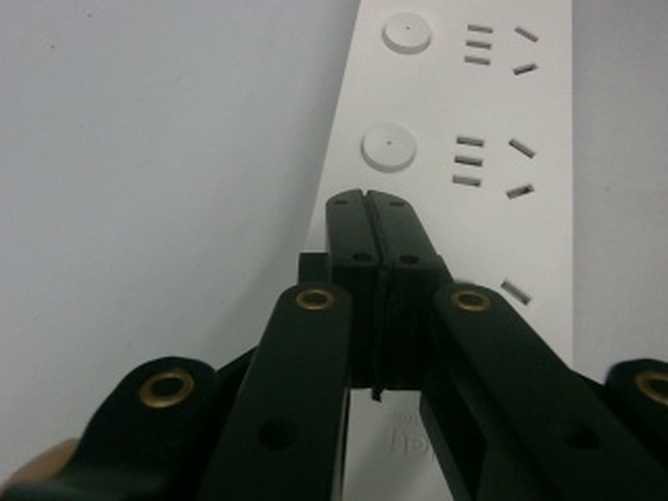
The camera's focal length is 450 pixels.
Q: Between the spot at <395, 378> and the spot at <420, 32>, how much farther out is the latter?
[A] 2 inches
[B] 1 inch
A: A
Q: Between the spot at <295, 324> and the spot at <564, 220>, how much farther out is the latter?
[A] 2 inches
[B] 4 inches
A: A
Q: camera to the spot at <128, 278> distance pls
[A] 6 inches
[B] 12 inches
[C] 3 inches
[D] 1 inch
A: A
Q: Guess how far the spot at <111, 74> is from the lens.
[A] 4 inches
[B] 7 inches
A: B
Q: What distance is the spot at <289, 170> from the camera at?
[A] 3 inches
[B] 6 inches
A: B
